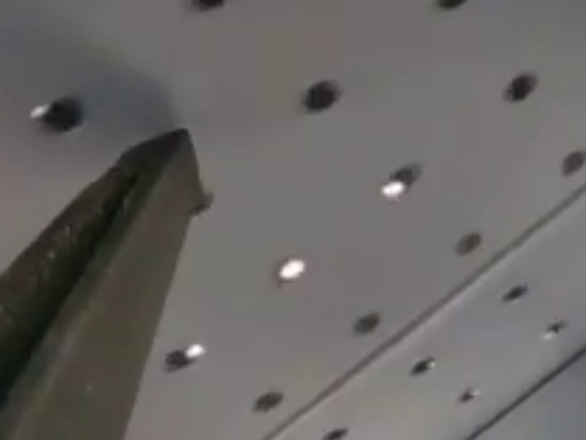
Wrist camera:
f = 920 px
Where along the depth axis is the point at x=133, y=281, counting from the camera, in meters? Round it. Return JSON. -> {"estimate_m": 0.11}
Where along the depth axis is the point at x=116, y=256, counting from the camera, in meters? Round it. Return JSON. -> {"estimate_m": 0.11}
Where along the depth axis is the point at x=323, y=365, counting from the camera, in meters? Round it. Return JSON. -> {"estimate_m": 0.18}
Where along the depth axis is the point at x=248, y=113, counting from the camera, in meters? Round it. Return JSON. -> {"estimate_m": 0.14}
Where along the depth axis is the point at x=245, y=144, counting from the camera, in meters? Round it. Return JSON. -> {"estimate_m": 0.14}
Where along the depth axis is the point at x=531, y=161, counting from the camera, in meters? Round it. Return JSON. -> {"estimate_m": 0.16}
